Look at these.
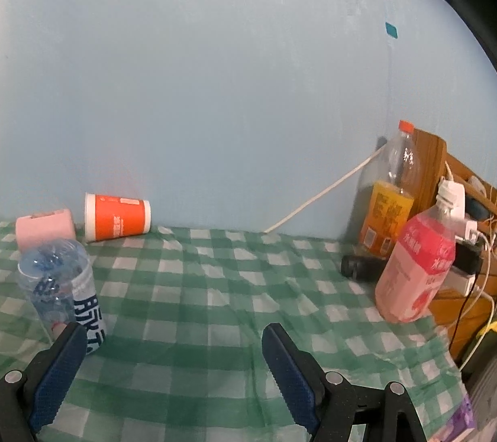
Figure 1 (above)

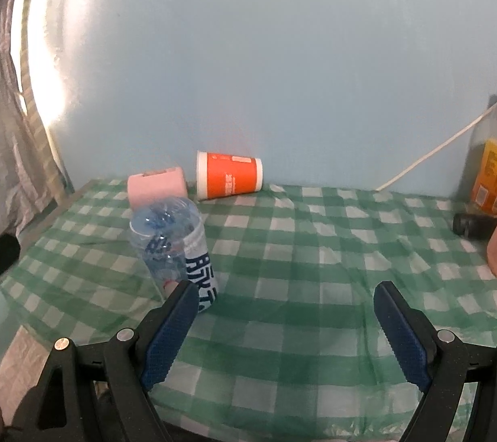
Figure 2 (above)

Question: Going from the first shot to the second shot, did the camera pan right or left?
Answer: left

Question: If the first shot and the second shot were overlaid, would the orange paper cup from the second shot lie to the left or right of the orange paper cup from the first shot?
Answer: right

